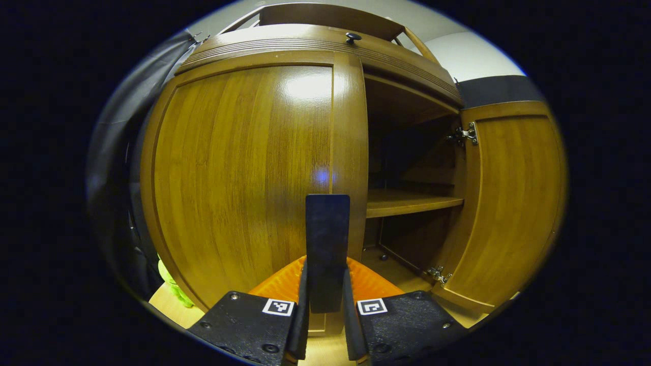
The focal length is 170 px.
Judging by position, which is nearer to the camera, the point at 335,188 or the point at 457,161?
the point at 335,188

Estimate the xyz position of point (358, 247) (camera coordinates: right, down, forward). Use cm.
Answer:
(3.3, 6.8, 14.5)

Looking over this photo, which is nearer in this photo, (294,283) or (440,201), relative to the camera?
(294,283)

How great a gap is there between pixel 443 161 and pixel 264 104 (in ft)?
1.27

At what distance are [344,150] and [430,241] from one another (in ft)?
1.28

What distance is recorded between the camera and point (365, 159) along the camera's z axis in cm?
14.2

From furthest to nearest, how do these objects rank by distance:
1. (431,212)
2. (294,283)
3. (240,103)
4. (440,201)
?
1. (431,212)
2. (440,201)
3. (240,103)
4. (294,283)

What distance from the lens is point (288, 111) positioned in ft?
0.43

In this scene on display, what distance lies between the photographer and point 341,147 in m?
0.14

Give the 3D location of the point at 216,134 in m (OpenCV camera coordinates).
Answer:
(-0.101, -0.054, 0.121)

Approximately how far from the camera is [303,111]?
0.14 m

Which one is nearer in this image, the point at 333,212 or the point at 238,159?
the point at 333,212

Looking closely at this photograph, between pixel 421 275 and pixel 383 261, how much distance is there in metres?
0.17

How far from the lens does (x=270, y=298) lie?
6.4 centimetres

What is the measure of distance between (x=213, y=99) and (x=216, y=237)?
15.7 centimetres

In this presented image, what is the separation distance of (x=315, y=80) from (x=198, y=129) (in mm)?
131

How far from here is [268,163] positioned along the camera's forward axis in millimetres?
134

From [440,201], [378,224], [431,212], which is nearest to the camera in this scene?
[440,201]

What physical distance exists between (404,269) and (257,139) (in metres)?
0.56

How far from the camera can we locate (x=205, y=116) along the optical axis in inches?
4.53

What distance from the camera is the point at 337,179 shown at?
14.0 cm

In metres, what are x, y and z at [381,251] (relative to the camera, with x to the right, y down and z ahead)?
(0.223, 0.295, 0.566)

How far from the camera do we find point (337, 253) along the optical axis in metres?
0.11
